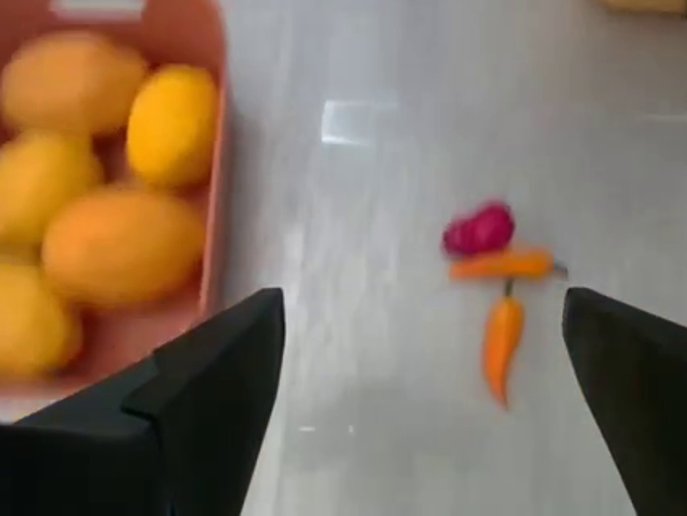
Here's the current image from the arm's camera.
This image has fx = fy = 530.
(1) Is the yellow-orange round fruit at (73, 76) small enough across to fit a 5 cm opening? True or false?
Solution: False.
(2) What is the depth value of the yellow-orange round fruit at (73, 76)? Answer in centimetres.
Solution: Measured from the camera, the yellow-orange round fruit at (73, 76) is 26.7 cm away.
